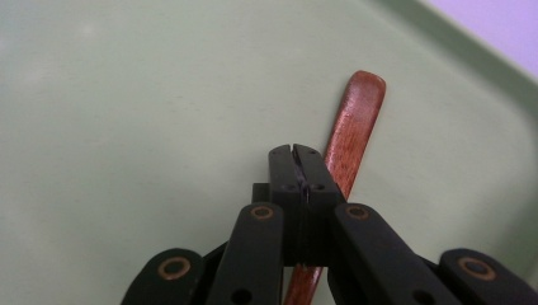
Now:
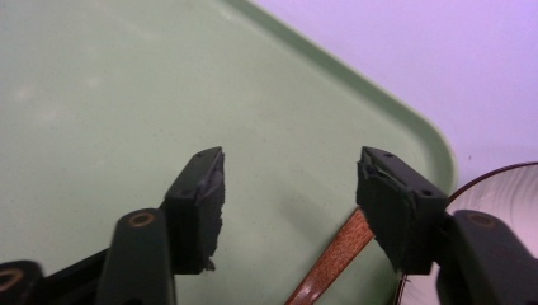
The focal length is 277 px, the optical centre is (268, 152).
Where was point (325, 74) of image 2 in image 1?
[398, 20]
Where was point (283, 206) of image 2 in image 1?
hidden
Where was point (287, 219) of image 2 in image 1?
hidden
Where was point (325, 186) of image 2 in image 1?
[396, 176]
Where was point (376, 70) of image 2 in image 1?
[466, 15]
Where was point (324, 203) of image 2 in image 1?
[395, 200]
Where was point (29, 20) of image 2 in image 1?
out of view
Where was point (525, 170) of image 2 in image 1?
out of view
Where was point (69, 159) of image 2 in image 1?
[64, 134]
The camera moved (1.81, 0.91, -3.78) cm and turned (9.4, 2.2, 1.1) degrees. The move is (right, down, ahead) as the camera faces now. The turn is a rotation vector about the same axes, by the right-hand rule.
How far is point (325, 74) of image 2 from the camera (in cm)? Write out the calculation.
Same point in image 1: (398, 20)
Lens distortion: small
Corrected for the turn = (398, 20) rotated by (-9.4, -2.2, -1.1) degrees = (376, 72)
Disparity in x = 376 − 325 = 51 px
Pixels from centre = 376 − 268 = 108 px
Depth = (focal length × move right − pixels from centre × move ahead) / disparity = (277 × 1.81 − 108 × (-3.78)) / 51 = (501.37 − (-408.24)) / 51 = 909.61 / 51 = 17.8 cm
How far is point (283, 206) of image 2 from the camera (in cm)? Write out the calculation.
Same point in image 1: hidden, so can't triangulate
Estimated depth ≈ 14.6 cm
